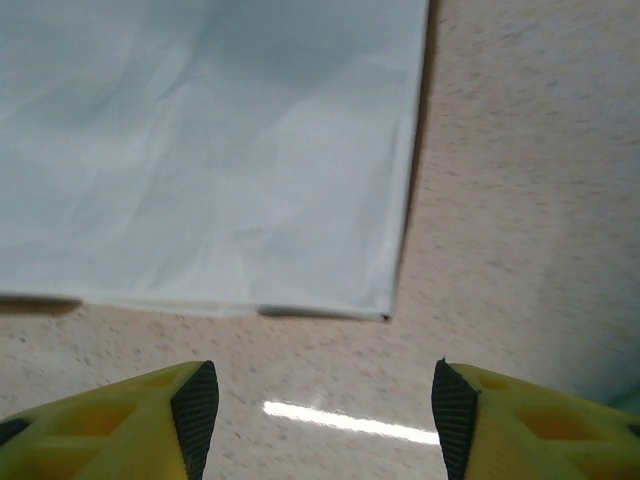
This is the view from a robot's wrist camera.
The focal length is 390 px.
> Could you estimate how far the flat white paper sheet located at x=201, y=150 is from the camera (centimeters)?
15.7
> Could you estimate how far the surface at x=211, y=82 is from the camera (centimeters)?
15.3
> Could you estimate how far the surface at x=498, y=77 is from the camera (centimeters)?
23.0
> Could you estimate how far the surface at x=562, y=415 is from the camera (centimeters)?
6.7
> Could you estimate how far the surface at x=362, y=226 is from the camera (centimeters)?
17.4
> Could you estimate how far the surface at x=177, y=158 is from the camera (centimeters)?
15.7
